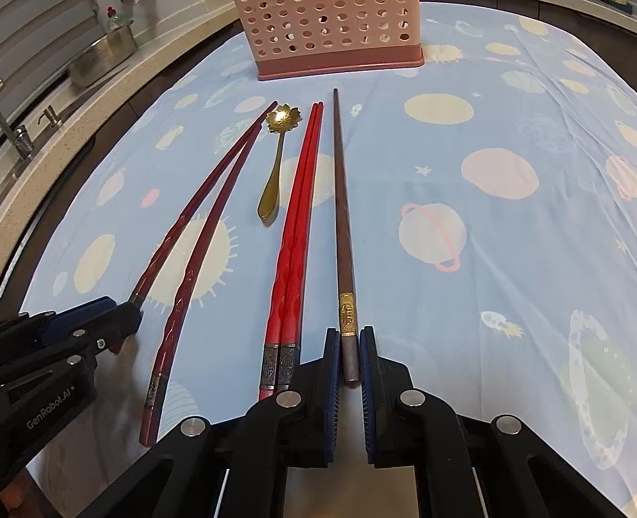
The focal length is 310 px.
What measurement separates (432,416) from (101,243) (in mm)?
264

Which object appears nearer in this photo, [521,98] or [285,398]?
[285,398]

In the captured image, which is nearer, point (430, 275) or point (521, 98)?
point (430, 275)

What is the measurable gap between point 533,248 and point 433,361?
7.7 cm

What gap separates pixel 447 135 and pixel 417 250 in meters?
0.097

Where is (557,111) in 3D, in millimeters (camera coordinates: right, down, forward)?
(194, -125, 179)

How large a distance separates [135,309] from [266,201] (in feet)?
0.332

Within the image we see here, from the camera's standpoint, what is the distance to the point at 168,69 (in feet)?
1.598

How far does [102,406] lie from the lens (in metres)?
0.134

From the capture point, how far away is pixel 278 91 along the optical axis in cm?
27.5

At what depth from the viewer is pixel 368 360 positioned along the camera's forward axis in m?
0.097

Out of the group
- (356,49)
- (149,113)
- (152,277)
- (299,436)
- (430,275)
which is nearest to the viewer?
(299,436)

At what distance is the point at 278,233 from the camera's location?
0.169 metres

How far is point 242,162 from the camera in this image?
0.216 m

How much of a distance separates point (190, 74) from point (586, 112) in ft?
1.742

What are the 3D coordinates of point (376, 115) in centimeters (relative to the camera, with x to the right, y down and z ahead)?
(4.1, -10.7, 21.2)

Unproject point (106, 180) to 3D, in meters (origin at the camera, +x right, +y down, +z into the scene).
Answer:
(-0.239, -0.086, 0.278)

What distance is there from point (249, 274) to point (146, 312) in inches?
2.77

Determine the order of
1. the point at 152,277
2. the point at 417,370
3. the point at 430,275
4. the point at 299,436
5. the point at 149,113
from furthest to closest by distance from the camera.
the point at 149,113, the point at 152,277, the point at 430,275, the point at 417,370, the point at 299,436

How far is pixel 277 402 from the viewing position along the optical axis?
2.92 inches

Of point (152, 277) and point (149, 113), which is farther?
point (149, 113)

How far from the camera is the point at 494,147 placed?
0.554 feet

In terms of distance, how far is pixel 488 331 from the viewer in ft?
0.368
